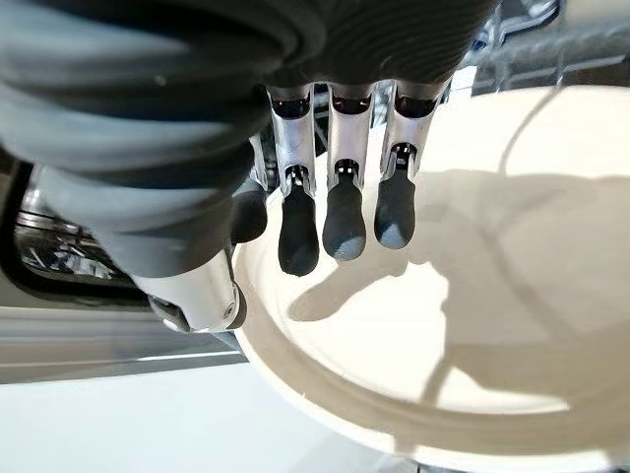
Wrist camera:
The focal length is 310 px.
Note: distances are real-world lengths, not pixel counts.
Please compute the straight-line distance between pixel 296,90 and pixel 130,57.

About 2.9 inches

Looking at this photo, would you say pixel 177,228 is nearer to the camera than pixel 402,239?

Yes

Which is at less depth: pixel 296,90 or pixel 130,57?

Pixel 130,57

